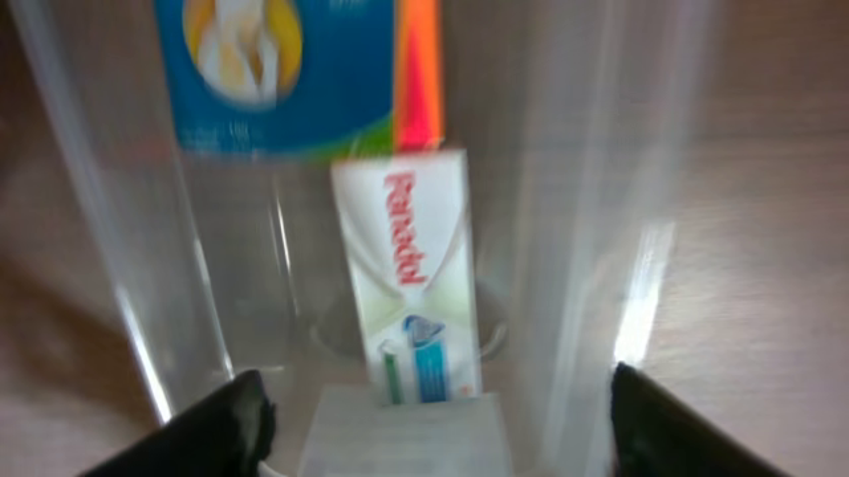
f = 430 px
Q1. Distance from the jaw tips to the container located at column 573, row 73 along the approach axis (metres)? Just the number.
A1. 0.120

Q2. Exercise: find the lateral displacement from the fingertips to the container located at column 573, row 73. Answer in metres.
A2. 0.063 to the right

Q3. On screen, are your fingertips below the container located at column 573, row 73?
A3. yes

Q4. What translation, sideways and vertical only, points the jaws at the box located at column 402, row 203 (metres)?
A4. 0.008 to the left, then 0.012 up

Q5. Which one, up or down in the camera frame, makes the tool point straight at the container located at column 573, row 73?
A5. up

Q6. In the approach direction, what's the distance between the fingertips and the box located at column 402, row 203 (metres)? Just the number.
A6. 0.089

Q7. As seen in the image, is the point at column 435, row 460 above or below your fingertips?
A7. below

